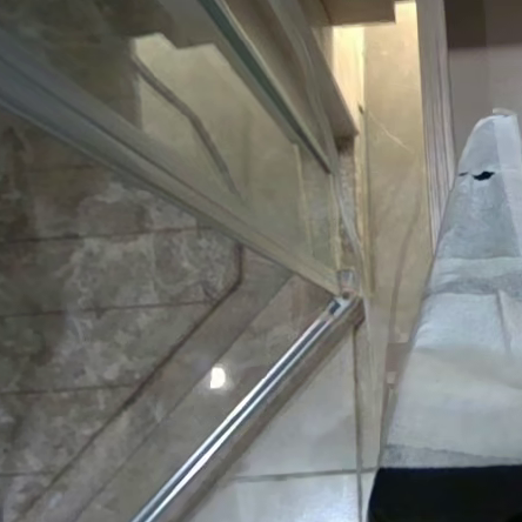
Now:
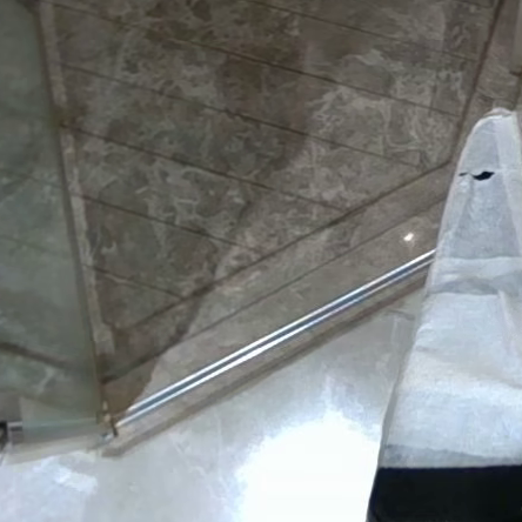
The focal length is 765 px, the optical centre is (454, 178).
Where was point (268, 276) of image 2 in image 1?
[71, 495]
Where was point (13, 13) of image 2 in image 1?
out of view
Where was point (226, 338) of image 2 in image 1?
out of view
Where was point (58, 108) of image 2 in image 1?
out of view
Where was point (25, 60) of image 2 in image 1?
out of view
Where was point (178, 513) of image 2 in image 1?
out of view
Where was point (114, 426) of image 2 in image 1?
out of view
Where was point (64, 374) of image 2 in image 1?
out of view
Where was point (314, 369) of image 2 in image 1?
out of view
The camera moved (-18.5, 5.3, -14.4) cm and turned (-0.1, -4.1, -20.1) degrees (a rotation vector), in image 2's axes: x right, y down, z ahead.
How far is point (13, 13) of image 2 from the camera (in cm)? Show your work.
Match in image 1: out of view, so can't triangulate
Depth ≈ 90.8 cm
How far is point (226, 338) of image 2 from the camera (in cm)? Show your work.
Match in image 1: out of view, so can't triangulate
Depth ≈ 88.7 cm
